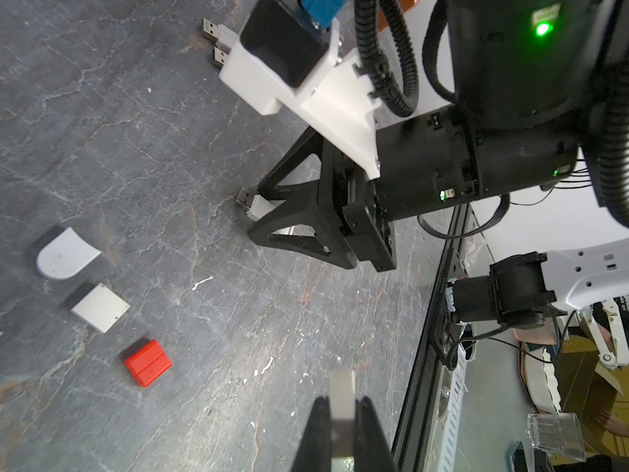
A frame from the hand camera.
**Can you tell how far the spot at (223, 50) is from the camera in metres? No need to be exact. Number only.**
0.26

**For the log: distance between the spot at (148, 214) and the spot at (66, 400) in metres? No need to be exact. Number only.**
0.09

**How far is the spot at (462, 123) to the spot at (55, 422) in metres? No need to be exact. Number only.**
0.24

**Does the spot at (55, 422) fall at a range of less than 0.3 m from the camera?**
yes

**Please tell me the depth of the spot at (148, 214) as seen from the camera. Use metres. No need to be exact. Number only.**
0.19

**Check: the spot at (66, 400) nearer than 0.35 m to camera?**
yes

